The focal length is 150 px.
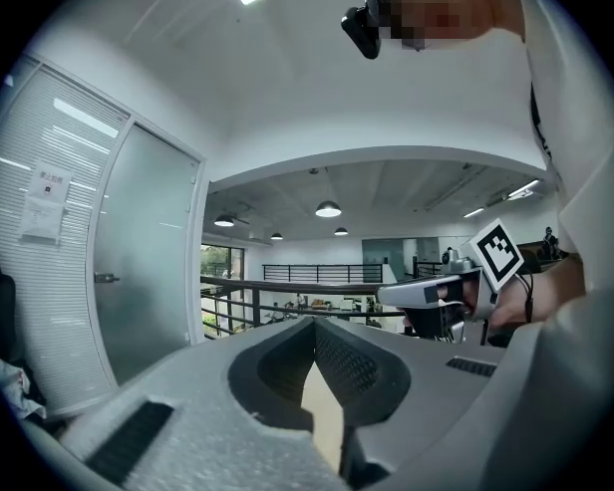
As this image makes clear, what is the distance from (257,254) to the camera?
296.52 inches

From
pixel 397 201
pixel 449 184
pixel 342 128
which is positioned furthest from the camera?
pixel 397 201

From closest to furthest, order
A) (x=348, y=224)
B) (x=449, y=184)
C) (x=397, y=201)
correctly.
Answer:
(x=449, y=184) < (x=397, y=201) < (x=348, y=224)

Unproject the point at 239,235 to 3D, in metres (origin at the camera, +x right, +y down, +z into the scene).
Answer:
(-2.587, -0.381, 5.527)

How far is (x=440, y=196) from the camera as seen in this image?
4.59 meters

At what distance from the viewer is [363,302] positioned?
282.96 inches

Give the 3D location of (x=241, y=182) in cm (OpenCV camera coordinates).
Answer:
(-80.7, -77.1, 169.9)

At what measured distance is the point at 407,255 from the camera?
6.29 meters

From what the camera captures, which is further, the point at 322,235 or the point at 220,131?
the point at 322,235

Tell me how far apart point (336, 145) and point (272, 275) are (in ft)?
23.23

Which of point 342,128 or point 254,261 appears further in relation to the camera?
point 254,261

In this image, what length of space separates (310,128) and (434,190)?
556.7 centimetres

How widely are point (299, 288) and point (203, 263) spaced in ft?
18.63

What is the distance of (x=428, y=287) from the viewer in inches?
5.51

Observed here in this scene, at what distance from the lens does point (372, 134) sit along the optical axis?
44.10 inches

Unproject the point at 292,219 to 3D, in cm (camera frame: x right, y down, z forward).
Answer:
(-70.5, -126.1, 721.7)

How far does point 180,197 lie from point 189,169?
356mm

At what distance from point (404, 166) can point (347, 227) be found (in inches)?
140.98

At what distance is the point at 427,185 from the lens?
13.563 feet

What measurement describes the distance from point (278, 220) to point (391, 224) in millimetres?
5285

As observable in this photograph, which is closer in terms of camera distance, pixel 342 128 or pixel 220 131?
pixel 342 128

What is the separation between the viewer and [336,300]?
889.3 cm

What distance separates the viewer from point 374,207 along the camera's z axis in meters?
6.27
